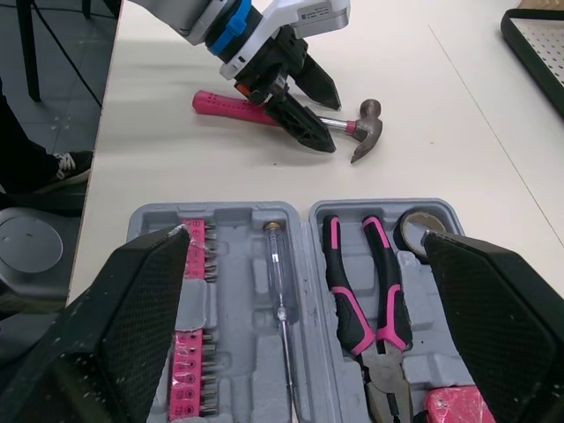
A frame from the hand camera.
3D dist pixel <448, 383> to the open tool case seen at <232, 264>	0.155 m.
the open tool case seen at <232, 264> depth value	0.242 m.
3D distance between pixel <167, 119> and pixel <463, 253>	0.295 m.
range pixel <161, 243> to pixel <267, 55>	0.228 m.
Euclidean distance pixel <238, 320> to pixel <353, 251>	0.098 m.
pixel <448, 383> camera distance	0.205 m.
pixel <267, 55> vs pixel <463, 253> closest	Pixel <463, 253>.
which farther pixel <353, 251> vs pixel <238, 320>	Pixel <353, 251>.
